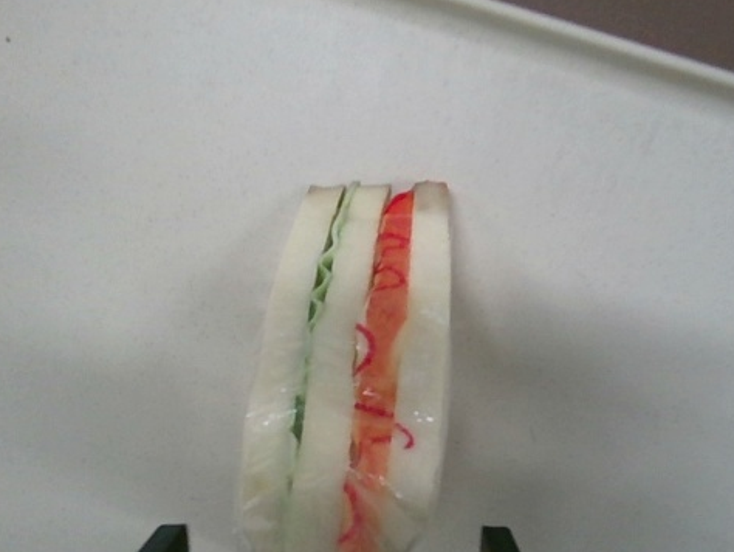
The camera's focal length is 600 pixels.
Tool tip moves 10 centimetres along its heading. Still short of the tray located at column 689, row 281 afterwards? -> No.
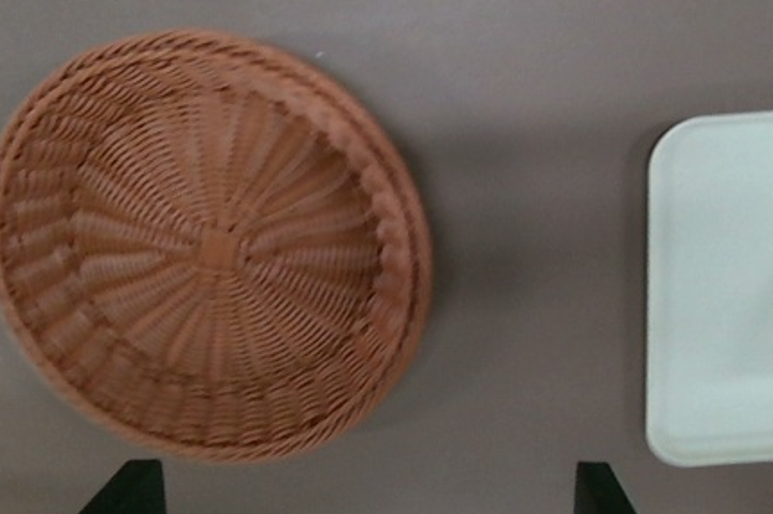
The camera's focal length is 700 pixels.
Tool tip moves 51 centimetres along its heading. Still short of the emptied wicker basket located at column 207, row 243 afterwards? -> No.
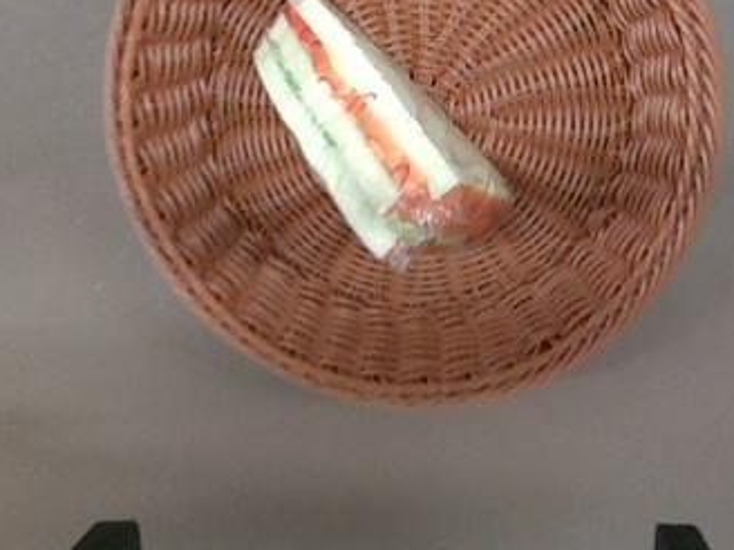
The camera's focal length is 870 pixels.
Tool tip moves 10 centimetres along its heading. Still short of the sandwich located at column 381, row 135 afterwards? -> Yes.
